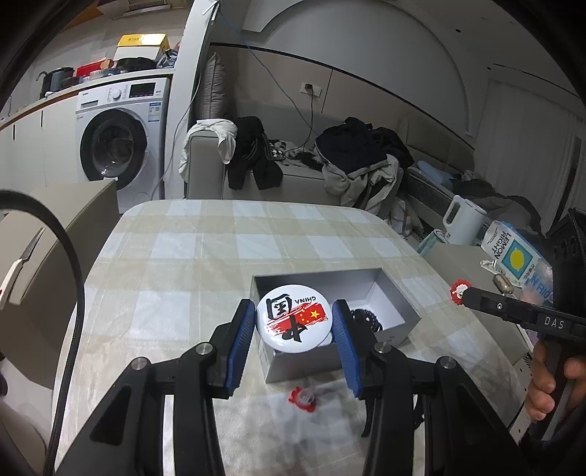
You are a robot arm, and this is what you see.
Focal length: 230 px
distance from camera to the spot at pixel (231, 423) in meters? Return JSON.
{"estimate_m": 0.155}
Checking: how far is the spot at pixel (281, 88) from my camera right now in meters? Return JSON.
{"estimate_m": 1.453}
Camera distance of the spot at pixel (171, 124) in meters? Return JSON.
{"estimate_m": 0.969}
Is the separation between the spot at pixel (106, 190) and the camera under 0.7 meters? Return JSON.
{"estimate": true}
